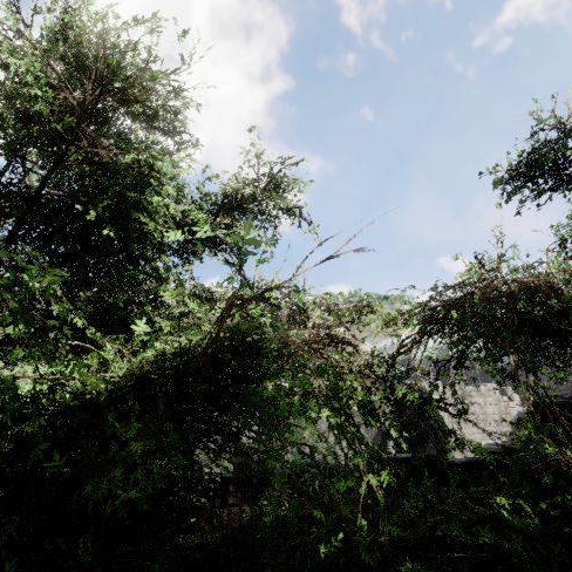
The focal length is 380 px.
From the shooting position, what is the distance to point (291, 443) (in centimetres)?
282

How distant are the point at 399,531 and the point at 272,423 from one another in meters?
1.16

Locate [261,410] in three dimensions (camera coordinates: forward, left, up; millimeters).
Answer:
(2908, 190, -954)

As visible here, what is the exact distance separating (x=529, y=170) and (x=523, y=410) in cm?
2940

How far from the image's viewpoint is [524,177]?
6.24 metres

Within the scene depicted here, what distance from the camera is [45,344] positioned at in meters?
1.16

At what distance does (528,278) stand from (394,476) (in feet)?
23.3

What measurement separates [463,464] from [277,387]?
7.87 meters

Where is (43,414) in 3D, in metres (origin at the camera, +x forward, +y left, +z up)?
(2.26, 1.49, -0.79)

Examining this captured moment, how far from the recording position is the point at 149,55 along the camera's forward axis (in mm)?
3135

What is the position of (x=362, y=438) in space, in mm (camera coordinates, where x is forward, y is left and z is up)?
(3182, -626, -1259)

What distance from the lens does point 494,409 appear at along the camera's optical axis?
29290 millimetres

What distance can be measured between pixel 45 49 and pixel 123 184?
1774 millimetres

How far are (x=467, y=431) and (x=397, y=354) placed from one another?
29460 millimetres

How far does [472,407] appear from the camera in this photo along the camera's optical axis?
29.2 meters

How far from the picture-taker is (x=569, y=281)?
281cm

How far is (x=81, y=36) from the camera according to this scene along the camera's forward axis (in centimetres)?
296

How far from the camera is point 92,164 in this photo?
3.76m
